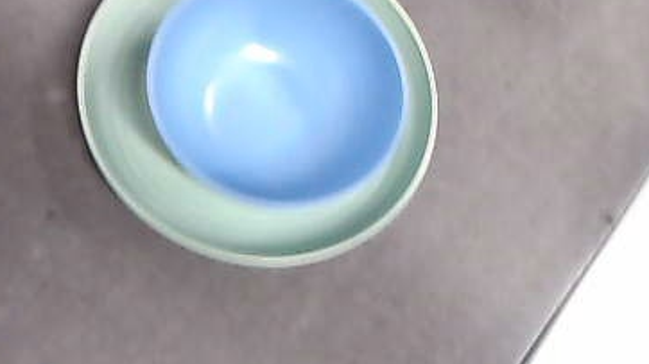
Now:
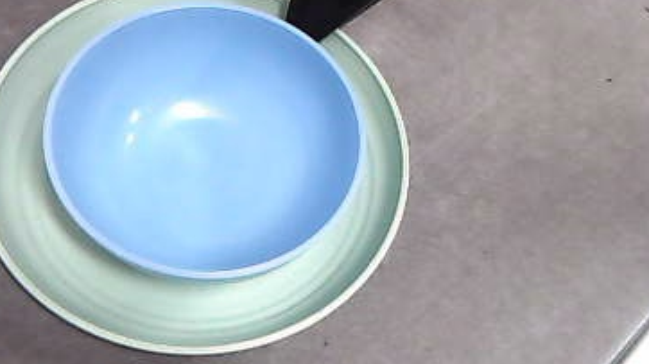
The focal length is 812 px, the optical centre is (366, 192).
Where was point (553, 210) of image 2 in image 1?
[455, 245]
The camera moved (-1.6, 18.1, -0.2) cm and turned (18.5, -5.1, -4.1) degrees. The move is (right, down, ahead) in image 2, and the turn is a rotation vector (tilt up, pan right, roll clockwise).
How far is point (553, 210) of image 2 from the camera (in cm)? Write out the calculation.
Match in image 1: (455, 245)
Lens distortion: small
Without the rotation = (455, 245) rotated by (-18.5, 5.1, 4.1) degrees = (525, 537)
Disparity in y = 537 − 210 = 327 px
Pixels from centre = 537 − 192 = 345 px
Depth = (focal length × move down − pixels from centre × move ahead) / disparity = (812 × 18.1 − 345 × (-0.2)) / 327 = (14697.2 − (-69)) / 327 = 14766.2 / 327 = 45.2 cm
